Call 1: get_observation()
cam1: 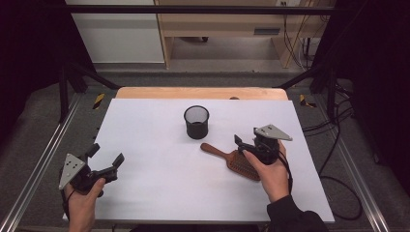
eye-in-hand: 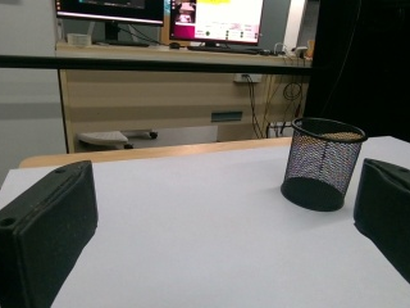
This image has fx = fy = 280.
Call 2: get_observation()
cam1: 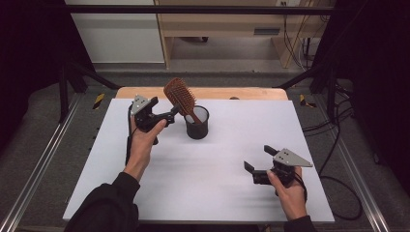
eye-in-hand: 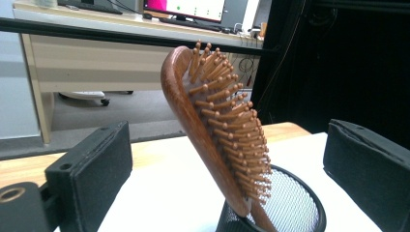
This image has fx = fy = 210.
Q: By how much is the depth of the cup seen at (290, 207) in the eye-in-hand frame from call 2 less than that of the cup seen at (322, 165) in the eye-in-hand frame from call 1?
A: 0.123 m
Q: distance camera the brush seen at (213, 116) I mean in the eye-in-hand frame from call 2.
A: 0.106 m
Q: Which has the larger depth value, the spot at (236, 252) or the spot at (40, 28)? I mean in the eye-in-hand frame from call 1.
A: The spot at (40, 28)
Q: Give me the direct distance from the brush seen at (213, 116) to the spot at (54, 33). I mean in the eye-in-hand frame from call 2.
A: 0.909 m
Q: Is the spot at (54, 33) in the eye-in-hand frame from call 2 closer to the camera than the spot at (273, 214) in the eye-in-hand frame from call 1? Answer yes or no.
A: No
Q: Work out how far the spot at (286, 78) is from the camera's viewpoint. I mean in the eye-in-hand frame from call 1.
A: 1.749 m
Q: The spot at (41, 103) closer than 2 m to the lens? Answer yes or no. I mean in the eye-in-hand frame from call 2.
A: Yes
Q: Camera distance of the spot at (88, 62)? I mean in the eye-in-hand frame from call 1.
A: 1.002 m
